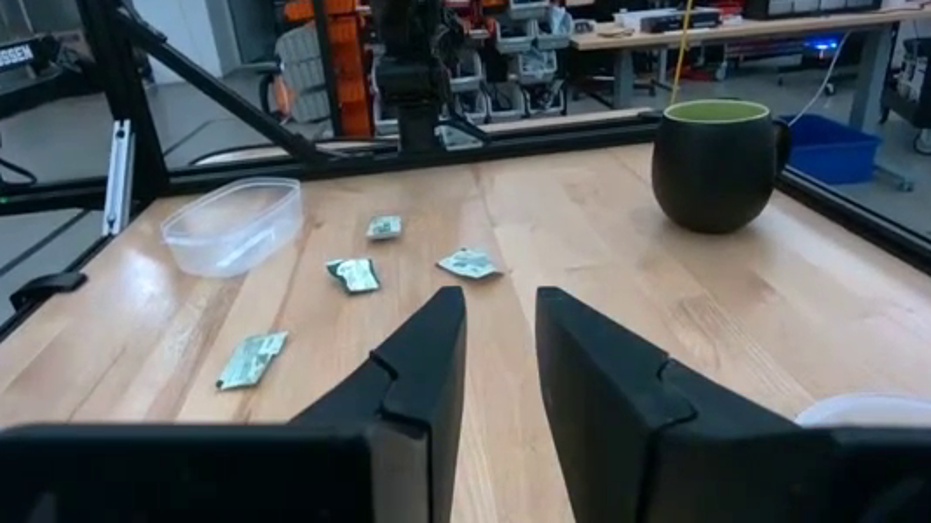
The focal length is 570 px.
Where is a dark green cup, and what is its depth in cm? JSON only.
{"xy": [724, 147], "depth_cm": 46.2}
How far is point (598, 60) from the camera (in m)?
3.317
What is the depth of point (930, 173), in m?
2.710
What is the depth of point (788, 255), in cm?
45.7
